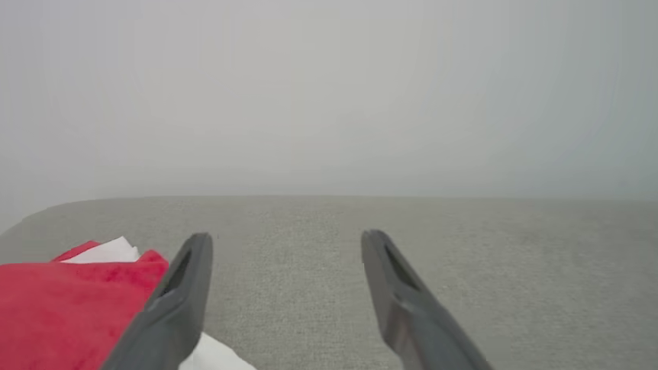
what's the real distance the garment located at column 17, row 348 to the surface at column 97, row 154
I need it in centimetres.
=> ~46.9 cm
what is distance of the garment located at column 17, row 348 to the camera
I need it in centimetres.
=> ~15.8 cm
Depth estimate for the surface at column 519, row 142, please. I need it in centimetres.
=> ~64.0 cm
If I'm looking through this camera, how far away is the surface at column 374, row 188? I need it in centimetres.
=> ~64.4 cm
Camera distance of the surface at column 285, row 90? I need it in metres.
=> ~0.549 m
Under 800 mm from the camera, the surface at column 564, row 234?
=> yes
